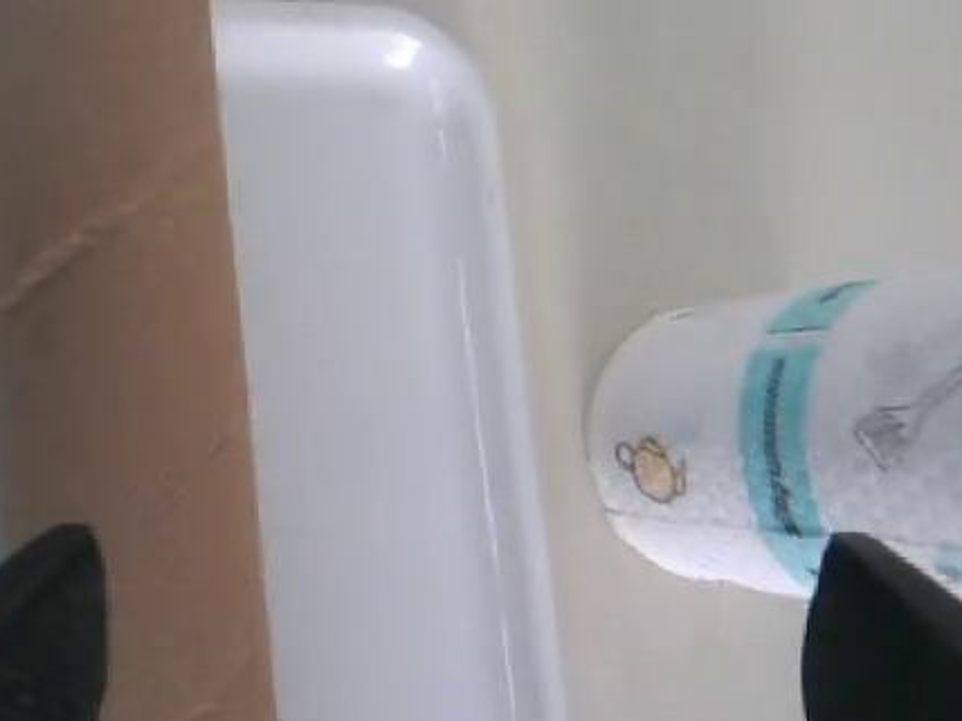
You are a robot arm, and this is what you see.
**Question:** Which way should the camera pan to bring the cardboard tube at [82, 34] to the centre of the view, right or left?
**Answer:** Left.

**Question:** Relative to the cardboard tube at [82, 34], is steering to the right a move toward or away from it?
**Answer:** Away from.

